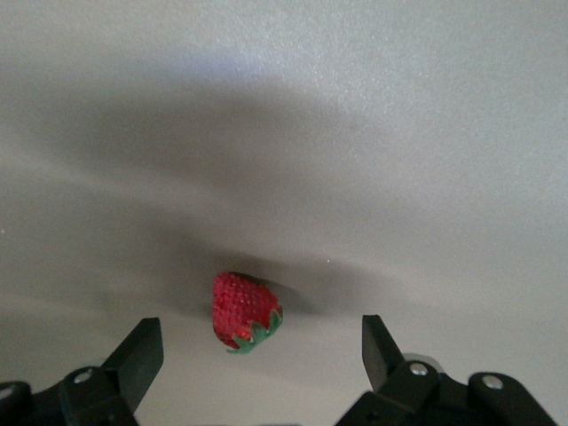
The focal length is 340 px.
Which one's further back, the point at (108, 138) or the point at (380, 247)?
The point at (380, 247).
What's the distance from my viewpoint to the point at (151, 121) in cm? Round it.
14 centimetres.
closer one? the point at (90, 121) / the point at (224, 343)
The point at (90, 121).
Report the depth value at the point at (14, 190). Use cm. Round it.
14 centimetres.
Distance of the point at (34, 197) from camera < 8 centimetres?
No.
